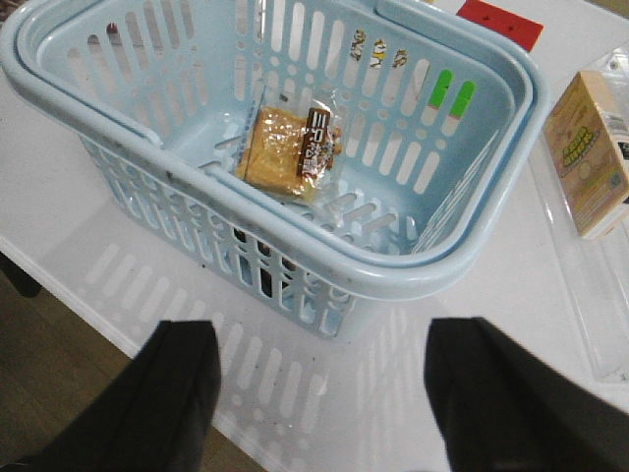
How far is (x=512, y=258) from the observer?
1.537 feet

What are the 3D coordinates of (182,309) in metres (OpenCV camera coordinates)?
(-0.107, 0.070, 0.404)

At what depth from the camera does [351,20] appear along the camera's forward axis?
381 mm

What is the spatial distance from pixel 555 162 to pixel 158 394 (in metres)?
0.54

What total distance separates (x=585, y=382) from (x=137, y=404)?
42.5 centimetres

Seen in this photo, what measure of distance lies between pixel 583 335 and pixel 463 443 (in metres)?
0.41

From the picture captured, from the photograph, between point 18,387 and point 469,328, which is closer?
point 469,328

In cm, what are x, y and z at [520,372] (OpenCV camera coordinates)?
(3.5, 2.5, 8.2)

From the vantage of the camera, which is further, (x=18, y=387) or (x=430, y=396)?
(x=18, y=387)

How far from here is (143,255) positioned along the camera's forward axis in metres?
0.43

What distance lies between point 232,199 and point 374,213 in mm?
249

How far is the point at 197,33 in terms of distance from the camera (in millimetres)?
437

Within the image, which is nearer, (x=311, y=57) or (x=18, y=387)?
(x=311, y=57)

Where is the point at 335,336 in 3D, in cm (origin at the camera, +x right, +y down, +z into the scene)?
(1.9, 8.8, 38.1)

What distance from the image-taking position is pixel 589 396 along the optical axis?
7.6 centimetres

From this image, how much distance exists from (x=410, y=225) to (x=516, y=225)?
11.4 centimetres

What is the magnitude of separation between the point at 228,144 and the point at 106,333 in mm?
221

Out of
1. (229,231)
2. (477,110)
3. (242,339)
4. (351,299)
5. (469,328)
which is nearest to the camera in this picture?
(469,328)

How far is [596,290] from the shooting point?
0.46 m

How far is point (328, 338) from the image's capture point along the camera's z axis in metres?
0.39

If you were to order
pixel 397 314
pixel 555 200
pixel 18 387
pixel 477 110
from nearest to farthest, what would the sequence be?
pixel 477 110, pixel 397 314, pixel 555 200, pixel 18 387

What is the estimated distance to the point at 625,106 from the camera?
474 mm

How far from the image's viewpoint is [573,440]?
67 millimetres
